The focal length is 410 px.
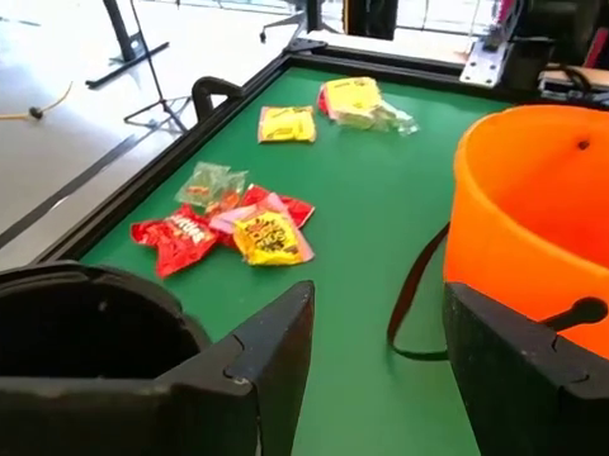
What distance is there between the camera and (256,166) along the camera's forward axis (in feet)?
1.611

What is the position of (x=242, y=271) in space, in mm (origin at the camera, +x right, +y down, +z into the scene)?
(-55, 40, 375)

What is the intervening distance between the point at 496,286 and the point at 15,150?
2.505 meters

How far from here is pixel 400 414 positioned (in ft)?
0.907

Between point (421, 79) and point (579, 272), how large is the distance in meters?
0.494

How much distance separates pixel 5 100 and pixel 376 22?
2.363m

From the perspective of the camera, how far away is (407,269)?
36.8cm

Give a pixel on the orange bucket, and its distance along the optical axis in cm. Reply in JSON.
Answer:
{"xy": [589, 241], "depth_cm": 33.8}

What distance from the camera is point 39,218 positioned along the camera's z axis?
69.38 inches

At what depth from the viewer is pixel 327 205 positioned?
43.5cm

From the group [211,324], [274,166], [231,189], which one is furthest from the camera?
[274,166]

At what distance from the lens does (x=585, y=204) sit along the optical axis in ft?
1.083

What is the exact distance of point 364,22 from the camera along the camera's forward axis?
9.109 feet

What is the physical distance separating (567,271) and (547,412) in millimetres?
171

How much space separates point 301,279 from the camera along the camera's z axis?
0.366 meters

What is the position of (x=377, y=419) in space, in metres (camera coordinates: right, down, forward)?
(0.050, 0.131, 0.275)

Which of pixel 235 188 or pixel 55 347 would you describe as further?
pixel 235 188

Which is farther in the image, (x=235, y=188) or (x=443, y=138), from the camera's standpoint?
(x=443, y=138)
